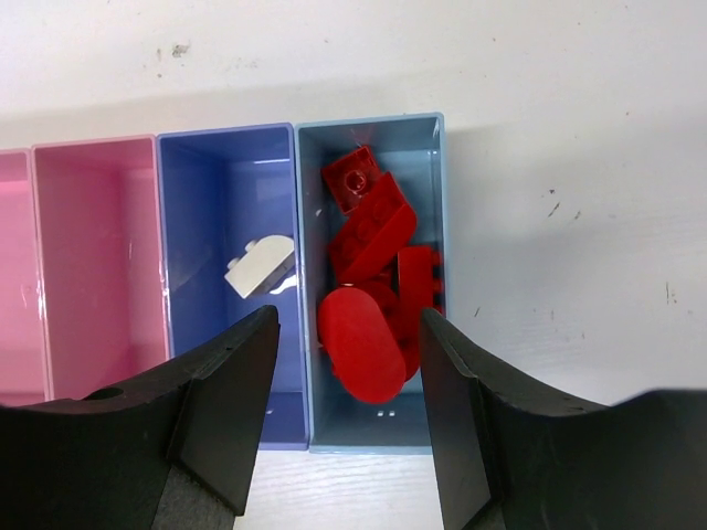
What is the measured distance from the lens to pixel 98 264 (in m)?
0.28

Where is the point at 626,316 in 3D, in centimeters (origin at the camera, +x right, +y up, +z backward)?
(16.4, -3.4, -26.8)

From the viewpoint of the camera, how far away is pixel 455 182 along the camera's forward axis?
0.28m

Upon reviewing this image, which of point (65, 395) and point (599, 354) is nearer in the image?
point (65, 395)

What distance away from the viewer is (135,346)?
30.5 cm

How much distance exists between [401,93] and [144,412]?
0.26 metres

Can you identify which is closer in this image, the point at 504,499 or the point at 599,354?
the point at 504,499

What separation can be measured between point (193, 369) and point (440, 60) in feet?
0.83

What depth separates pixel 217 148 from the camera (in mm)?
252

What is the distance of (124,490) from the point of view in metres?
0.06

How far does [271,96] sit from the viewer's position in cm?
29.0

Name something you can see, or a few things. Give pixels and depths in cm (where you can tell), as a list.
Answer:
- light blue bin (429,188)
- pink bins (99,243): 28.0 cm
- beige brick (260,267): 25.8 cm

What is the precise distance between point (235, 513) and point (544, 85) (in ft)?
0.91

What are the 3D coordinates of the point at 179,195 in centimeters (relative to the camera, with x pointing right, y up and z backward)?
(-10.3, 3.7, -24.1)

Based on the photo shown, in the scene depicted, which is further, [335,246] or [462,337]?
[335,246]

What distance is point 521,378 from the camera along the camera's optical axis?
8.7 cm

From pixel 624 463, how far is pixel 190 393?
0.225ft

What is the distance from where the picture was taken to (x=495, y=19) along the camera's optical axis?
0.891 feet
